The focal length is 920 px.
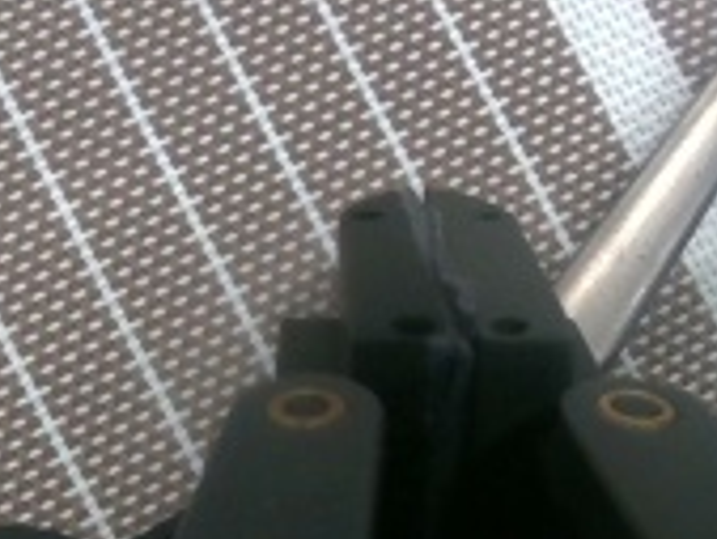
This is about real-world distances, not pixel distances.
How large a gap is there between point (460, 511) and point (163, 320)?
0.041 m

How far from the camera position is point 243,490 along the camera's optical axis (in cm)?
6.7

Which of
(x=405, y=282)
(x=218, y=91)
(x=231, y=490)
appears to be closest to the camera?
(x=231, y=490)

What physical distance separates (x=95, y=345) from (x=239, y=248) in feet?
0.065

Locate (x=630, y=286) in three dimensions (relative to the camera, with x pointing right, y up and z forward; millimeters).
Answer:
(31, -2, 105)

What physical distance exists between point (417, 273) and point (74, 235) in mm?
41

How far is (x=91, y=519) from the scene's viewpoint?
101mm

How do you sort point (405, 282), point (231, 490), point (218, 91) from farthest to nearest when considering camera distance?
1. point (218, 91)
2. point (405, 282)
3. point (231, 490)

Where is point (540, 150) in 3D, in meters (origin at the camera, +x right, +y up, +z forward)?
(0.022, 0.014, 0.111)

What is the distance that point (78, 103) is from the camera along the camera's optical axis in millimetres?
107

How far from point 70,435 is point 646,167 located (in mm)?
74

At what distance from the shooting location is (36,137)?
10.6 centimetres

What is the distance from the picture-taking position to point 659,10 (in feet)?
0.379

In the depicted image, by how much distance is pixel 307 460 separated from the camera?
0.229 ft

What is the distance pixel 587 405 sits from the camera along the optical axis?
78 mm

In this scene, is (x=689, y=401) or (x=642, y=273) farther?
(x=642, y=273)

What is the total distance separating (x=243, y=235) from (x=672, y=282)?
0.051m

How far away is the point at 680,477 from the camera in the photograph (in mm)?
69

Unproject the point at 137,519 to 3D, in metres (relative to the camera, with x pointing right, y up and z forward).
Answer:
(-0.025, -0.028, 0.101)

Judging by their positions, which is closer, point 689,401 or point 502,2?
point 689,401

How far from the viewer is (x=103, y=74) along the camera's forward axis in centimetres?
10.8

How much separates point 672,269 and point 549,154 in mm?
20
